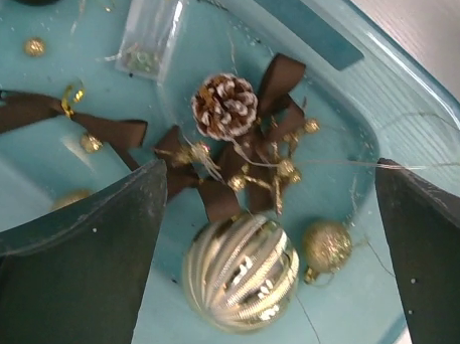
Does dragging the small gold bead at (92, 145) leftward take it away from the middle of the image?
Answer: yes
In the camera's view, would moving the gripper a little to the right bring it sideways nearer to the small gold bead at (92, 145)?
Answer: no
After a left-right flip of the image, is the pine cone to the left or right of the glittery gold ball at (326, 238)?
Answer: right
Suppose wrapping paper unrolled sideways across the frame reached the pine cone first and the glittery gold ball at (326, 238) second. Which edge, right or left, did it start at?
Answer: left
